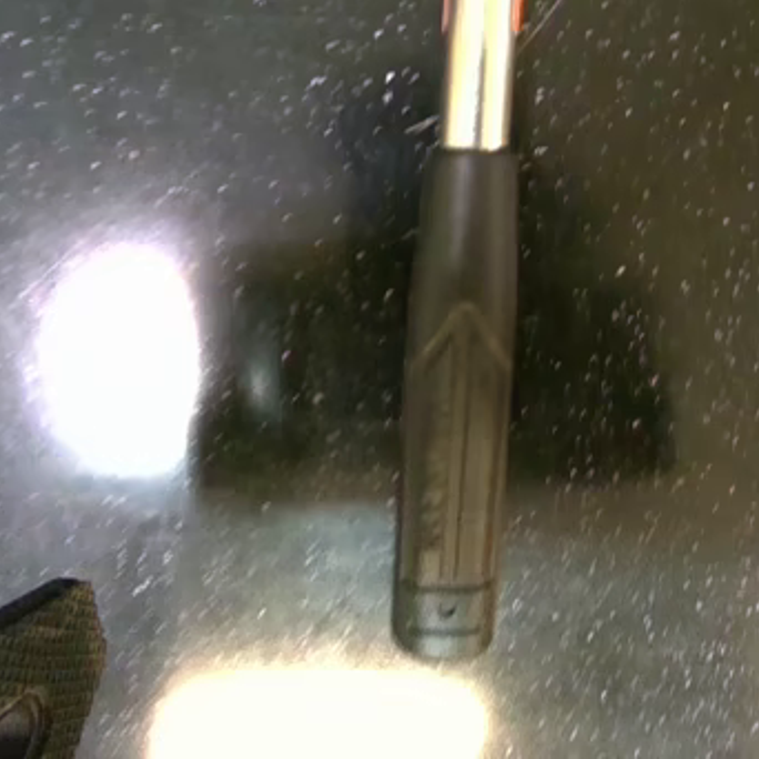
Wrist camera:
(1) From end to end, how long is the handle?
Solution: 3.1 inches.
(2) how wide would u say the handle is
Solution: 0.6 inches.
